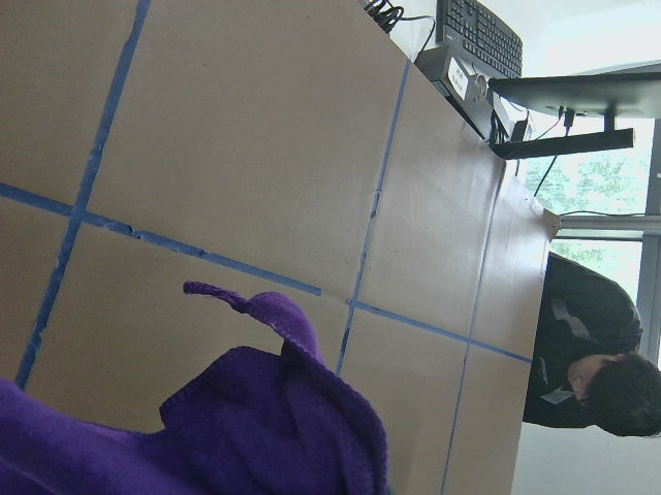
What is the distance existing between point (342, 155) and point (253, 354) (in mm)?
431

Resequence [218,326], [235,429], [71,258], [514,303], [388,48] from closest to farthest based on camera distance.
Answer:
[235,429], [71,258], [218,326], [388,48], [514,303]

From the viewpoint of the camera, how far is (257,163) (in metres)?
0.550

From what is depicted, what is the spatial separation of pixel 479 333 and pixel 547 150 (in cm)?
44.5

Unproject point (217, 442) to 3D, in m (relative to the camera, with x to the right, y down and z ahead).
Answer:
(-0.058, 0.099, 0.247)

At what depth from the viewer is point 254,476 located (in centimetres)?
23.3

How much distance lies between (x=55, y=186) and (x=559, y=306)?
147.7cm

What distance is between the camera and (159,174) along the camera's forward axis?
460 millimetres

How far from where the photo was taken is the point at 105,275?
16.77 inches

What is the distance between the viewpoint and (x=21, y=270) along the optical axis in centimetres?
37.6

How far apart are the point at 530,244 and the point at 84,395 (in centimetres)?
110.4

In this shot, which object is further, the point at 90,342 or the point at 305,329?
the point at 90,342

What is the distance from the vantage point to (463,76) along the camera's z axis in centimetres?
98.4

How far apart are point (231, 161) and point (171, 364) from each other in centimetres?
22.1

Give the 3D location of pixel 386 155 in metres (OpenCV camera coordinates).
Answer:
(0.086, -0.147, 0.739)

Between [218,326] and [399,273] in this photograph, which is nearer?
[218,326]

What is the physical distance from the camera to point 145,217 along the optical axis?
0.452 metres

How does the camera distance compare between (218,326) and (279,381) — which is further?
(218,326)

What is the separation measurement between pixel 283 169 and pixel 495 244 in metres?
0.650

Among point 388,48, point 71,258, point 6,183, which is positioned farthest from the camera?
point 388,48

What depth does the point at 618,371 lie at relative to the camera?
4.336 ft

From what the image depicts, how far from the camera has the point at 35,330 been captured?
387 mm

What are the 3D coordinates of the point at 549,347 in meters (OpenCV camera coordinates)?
(0.693, 0.307, 1.520)
